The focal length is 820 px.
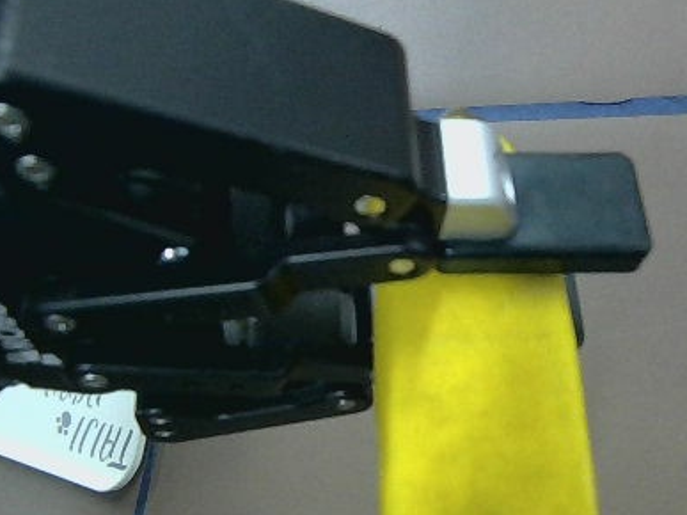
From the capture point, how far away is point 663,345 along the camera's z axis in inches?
15.15

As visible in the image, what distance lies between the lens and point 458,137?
0.479 feet

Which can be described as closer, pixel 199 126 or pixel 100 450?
pixel 199 126

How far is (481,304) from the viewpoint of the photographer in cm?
15.2

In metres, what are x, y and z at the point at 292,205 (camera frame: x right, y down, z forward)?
(-0.009, -0.009, 0.147)

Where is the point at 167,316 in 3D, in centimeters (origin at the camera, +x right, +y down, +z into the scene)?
(-3.3, 1.1, 15.6)

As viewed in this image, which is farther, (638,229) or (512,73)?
(512,73)

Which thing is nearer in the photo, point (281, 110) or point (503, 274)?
point (281, 110)

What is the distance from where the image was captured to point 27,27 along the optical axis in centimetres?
11.8

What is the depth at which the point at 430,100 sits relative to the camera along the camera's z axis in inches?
20.09

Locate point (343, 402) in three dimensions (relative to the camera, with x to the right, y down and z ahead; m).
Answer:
(0.000, 0.036, 0.200)

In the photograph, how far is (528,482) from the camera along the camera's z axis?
138mm

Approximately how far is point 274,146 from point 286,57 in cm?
1.6

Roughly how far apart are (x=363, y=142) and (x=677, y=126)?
0.32 m

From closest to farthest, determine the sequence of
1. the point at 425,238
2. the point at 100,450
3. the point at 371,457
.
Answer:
the point at 425,238
the point at 371,457
the point at 100,450

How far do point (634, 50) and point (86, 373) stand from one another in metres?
0.35

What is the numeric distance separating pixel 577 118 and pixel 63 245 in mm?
355

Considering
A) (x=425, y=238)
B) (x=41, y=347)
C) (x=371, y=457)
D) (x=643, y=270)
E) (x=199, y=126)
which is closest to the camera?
(x=199, y=126)

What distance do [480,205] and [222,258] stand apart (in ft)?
0.15

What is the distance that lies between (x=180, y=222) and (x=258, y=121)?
0.080 ft

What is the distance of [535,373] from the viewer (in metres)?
0.15

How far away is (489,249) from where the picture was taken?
0.486 feet

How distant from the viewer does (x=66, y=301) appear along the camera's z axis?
154 mm
